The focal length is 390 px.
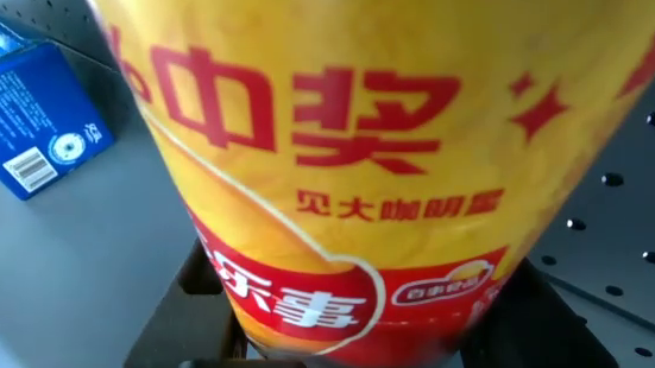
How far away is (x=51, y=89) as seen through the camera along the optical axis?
10.38 inches

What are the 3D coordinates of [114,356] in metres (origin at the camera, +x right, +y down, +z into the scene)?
(-0.123, 0.100, 0.219)

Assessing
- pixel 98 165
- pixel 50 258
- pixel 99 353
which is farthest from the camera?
pixel 98 165

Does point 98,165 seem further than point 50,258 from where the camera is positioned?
Yes

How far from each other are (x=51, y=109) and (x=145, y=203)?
0.092 metres

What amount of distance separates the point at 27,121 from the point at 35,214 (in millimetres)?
83

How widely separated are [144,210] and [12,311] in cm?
10.3

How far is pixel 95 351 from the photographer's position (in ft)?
0.728

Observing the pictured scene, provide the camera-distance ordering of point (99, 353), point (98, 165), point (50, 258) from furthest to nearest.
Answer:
point (98, 165) > point (50, 258) > point (99, 353)

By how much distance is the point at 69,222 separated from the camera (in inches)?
11.63

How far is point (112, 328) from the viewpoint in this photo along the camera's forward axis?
23.1cm

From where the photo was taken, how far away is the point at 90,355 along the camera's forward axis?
0.220 metres

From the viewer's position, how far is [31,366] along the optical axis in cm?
21.8

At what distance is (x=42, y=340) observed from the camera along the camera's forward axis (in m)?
0.228

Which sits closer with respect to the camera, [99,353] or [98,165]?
[99,353]

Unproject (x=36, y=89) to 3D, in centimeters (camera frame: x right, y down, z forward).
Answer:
(-19.6, -6.4, 25.6)

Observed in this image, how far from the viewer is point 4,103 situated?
0.812ft

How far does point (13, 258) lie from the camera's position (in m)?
0.275

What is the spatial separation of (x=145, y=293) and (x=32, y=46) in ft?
0.582

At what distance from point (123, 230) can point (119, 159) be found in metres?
0.080

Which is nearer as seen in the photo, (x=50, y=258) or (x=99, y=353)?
(x=99, y=353)

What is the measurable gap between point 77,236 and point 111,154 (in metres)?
0.085

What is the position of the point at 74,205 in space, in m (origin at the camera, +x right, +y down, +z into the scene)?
(-0.204, 0.018, 0.307)
